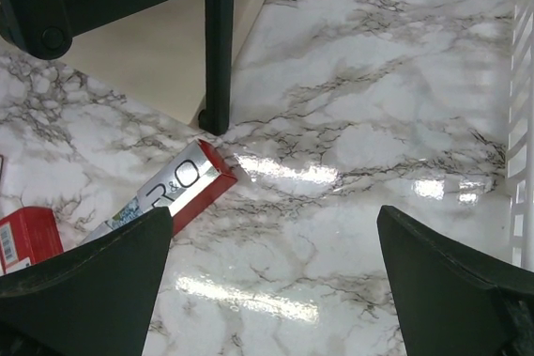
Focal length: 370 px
(1) If x were measured rightward from the left edge, which of the box at <27, 237> and the image centre would have the higher x, the centre or the object?
Solution: The centre
(2) If this photo were printed on thin paper and viewed from the back against a light, which side would the box at <27, 237> be on, left or right?
Solution: Right
